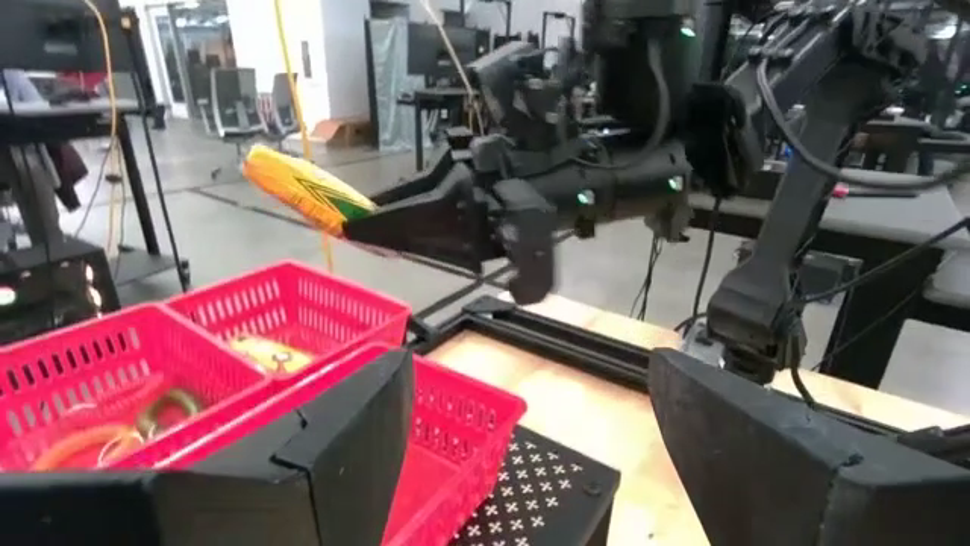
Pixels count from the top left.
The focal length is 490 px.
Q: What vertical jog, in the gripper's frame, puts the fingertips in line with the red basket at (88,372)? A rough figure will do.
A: 11 cm down
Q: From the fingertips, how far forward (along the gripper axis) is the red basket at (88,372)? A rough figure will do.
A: 18 cm
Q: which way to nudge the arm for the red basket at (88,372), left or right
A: Left
